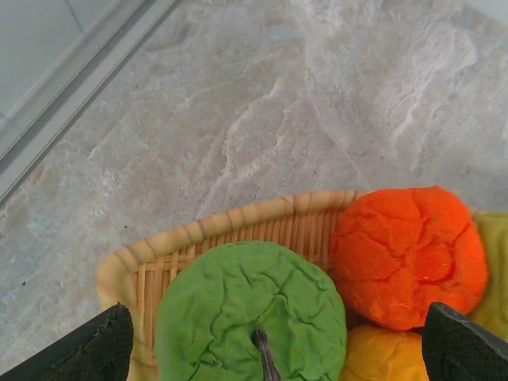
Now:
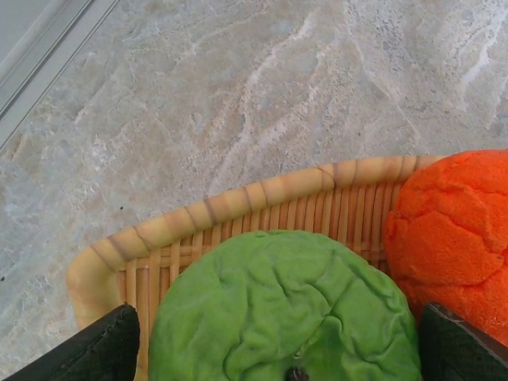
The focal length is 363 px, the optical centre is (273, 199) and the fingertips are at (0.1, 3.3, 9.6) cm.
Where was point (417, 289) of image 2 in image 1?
[349, 284]
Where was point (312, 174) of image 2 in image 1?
[278, 203]
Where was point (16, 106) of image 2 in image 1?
[34, 142]
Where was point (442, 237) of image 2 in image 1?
[363, 248]
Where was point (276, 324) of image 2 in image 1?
[243, 300]
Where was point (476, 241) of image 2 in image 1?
[383, 250]
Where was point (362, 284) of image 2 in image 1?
[300, 273]
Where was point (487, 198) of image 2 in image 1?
[390, 221]
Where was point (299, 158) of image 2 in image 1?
[269, 190]
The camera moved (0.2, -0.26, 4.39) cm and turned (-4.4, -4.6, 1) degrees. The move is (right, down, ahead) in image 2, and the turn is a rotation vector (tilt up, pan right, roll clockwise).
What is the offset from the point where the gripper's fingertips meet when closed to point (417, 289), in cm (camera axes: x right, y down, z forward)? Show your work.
Match in image 1: (349, 284)
Lens distortion: small
Without the rotation = (349, 284) rotated by (4.4, 4.6, -1) degrees = (380, 255)
Parallax in x = 380 − 417 = -37 px
Pixels from centre = 380 − 273 = 107 px
Depth = (focal length × move right − pixels from centre × move ahead) / parallax = (363 × 0.2 − 107 × 4.39) / (-37) = (72.6 − 469.73) / (-37) = -397.13 / (-37) = 10.7 cm
Right of the camera = (x − centre x) × depth / focal length = (417 − 273) × 10.7 / 363 = 4.2 cm
Down from the camera = (y − centre y) × depth / focal length = (289 − 199) × 10.7 / 363 = 2.7 cm
From the fingertips = (right, down, depth) − fingertips = (4.2, 2.7, 10.7) − (0.1, 3.3, 9.6) = (4.1, -0.6, 1.1) cm
Is that point where the fingertips would close? maybe
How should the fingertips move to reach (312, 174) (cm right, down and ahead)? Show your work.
Match in image 1: (278, 203)
Lens distortion: small
Without the rotation = (278, 203) rotated by (4.4, 4.6, -1) degrees = (307, 175)
Parallax in x = 307 − 312 = -5 px, too small to triangulate
Depth by eye ≈ 12.8 cm
Right of the camera = (x − centre x) × depth / focal length = (312 − 273) × 12.8 / 363 = 1.4 cm
Down from the camera = (y − centre y) × depth / focal length = (174 − 199) × 12.8 / 363 = -0.9 cm
From the fingertips = (right, down, depth) − fingertips = (1.4, -0.9, 12.8) − (0.1, 3.3, 9.6) = (1.3, -4.2, 3.2) cm
Is that point where the fingertips would close? no
